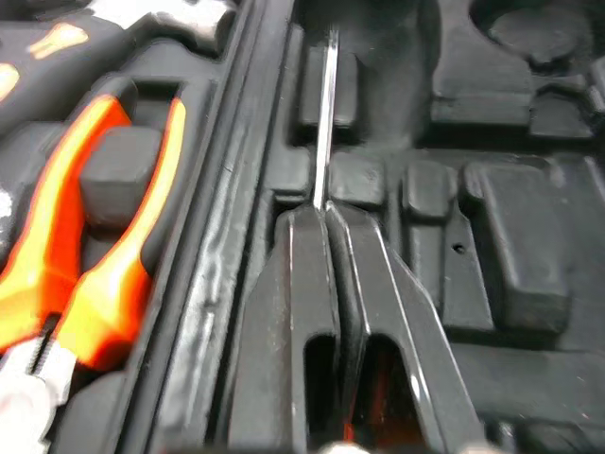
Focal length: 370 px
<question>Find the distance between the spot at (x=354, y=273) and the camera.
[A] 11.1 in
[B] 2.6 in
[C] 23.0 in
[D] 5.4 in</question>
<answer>B</answer>
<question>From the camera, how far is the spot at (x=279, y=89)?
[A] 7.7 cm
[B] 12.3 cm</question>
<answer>B</answer>
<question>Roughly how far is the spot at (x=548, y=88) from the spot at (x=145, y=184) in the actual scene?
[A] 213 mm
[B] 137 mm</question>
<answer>B</answer>
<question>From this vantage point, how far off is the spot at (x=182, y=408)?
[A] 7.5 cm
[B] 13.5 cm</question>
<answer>A</answer>
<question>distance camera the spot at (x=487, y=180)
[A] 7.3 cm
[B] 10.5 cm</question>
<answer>B</answer>
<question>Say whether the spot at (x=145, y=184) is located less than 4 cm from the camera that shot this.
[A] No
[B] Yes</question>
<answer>A</answer>
